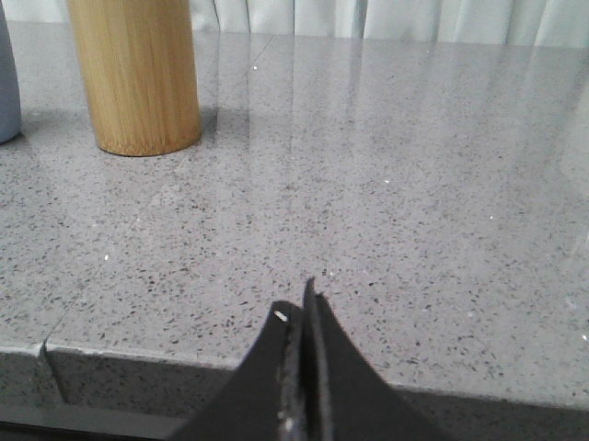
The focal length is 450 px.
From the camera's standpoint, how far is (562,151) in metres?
0.36

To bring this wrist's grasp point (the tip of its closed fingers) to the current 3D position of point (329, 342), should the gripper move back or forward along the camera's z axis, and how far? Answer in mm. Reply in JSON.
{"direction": "back", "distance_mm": 27}

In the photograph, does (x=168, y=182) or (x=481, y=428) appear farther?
(x=168, y=182)

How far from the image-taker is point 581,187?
1.013 feet

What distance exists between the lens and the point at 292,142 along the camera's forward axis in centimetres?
36.3

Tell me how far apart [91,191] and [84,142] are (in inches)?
3.22

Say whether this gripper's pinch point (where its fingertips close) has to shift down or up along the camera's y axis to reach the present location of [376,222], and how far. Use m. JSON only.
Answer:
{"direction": "up", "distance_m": 0.024}

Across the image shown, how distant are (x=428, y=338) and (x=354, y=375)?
0.412ft

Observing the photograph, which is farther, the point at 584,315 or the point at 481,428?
the point at 584,315

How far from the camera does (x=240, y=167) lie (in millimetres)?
324

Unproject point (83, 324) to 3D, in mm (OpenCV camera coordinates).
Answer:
(-89, 49, 194)

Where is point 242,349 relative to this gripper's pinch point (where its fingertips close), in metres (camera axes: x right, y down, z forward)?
(-0.023, 0.025, 0.068)

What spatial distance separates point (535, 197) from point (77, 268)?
275 mm

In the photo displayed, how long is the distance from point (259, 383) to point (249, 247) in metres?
0.17

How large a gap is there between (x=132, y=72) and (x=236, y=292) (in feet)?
0.58

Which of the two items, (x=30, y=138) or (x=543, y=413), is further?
(x=30, y=138)

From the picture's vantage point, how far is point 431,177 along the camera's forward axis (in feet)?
1.04

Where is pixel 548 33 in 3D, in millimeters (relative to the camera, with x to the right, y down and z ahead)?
(380, -262, 678)

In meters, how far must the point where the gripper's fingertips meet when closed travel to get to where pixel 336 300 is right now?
0.10

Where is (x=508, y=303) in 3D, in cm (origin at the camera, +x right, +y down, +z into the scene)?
(10.0, 4.3, 21.1)

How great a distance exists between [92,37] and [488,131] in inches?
12.43

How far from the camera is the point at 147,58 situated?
0.30m

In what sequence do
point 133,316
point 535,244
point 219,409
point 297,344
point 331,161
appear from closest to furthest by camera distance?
point 219,409
point 297,344
point 133,316
point 535,244
point 331,161

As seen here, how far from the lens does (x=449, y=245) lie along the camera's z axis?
0.25 metres

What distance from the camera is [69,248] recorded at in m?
0.24

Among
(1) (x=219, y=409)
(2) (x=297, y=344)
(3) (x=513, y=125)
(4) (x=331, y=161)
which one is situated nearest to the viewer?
(1) (x=219, y=409)

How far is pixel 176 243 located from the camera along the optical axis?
0.804ft
